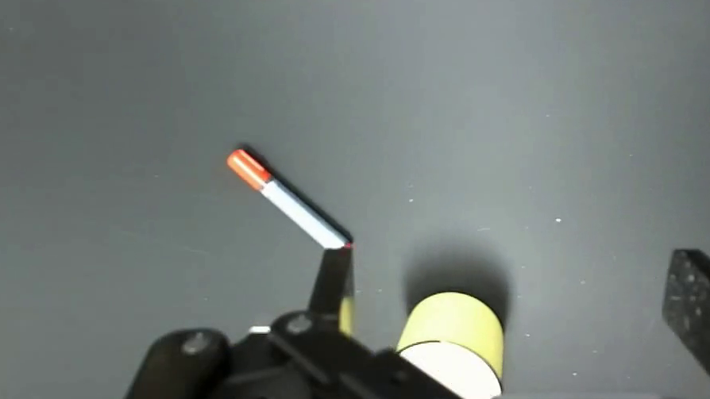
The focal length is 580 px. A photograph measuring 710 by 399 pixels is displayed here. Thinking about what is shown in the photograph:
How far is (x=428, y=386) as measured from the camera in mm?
89

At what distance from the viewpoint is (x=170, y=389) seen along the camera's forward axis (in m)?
0.098

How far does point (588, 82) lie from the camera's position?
0.416m

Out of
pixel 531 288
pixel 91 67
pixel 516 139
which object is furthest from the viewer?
pixel 91 67

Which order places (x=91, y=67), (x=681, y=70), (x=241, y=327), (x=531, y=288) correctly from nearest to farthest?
(x=681, y=70) < (x=531, y=288) < (x=91, y=67) < (x=241, y=327)

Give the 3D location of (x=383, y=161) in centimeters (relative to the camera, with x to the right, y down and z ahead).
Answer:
(2.4, -3.2, 48.5)

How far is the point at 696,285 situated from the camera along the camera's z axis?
0.138 m

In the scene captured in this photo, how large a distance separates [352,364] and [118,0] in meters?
0.481

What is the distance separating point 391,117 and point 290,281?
0.192m

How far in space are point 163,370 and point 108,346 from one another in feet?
2.036

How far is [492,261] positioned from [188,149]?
286 mm

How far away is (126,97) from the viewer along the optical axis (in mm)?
529

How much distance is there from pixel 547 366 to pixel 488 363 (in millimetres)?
110

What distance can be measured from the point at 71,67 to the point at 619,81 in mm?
456

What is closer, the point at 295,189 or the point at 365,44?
the point at 365,44

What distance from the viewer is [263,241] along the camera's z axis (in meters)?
0.550

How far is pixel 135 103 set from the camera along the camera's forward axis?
1.738ft

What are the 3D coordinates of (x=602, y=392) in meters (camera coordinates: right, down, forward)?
(0.227, 0.177, 0.516)

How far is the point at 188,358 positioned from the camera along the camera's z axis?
106 millimetres

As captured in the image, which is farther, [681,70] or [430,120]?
[430,120]

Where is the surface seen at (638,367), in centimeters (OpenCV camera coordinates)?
(25.1, 14.9, 49.7)

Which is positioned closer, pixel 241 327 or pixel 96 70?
pixel 96 70

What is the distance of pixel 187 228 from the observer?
56.8 centimetres
